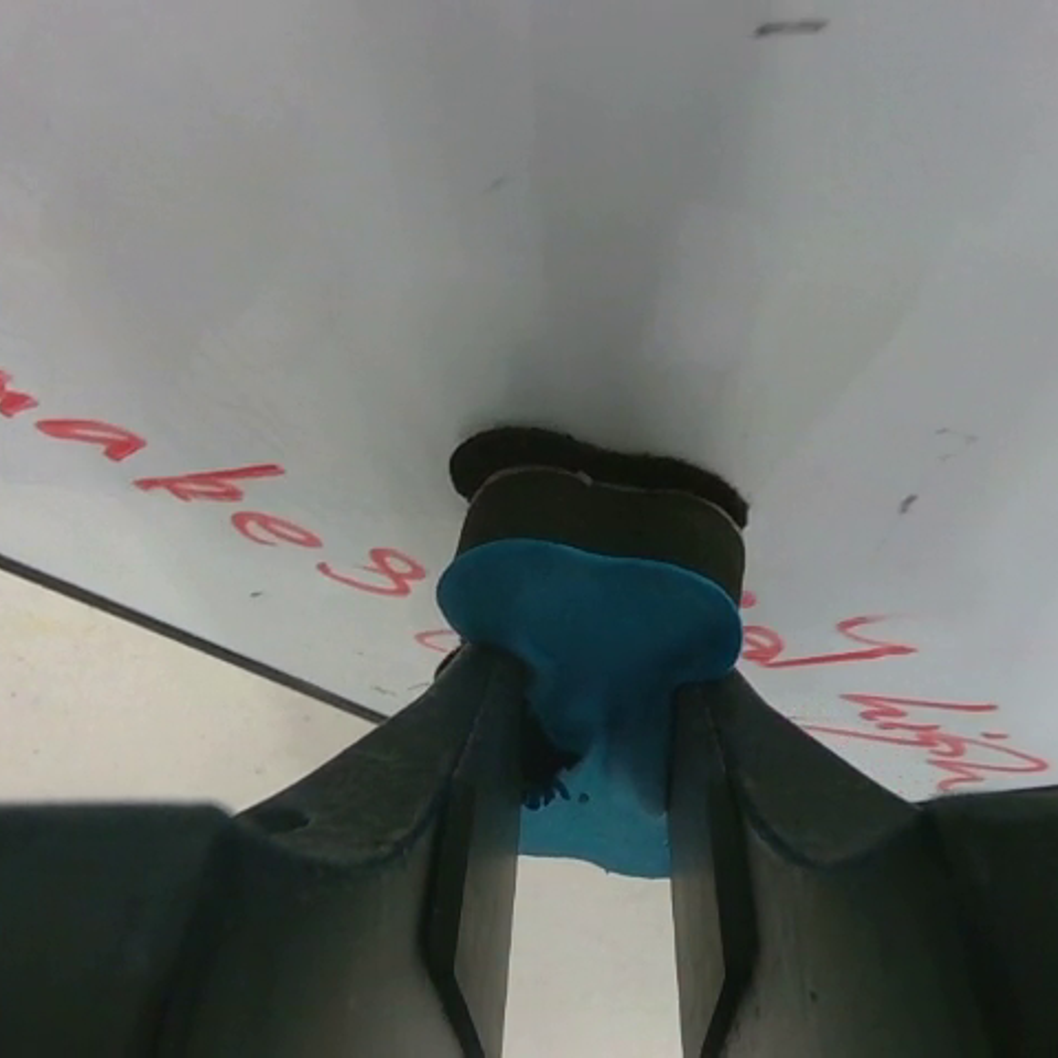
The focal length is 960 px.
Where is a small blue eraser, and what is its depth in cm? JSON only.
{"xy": [594, 629], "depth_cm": 11.5}
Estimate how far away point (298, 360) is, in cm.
12.3
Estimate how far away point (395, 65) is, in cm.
8.6
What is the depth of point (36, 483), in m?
0.16
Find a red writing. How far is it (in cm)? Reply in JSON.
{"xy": [104, 441], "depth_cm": 14.8}
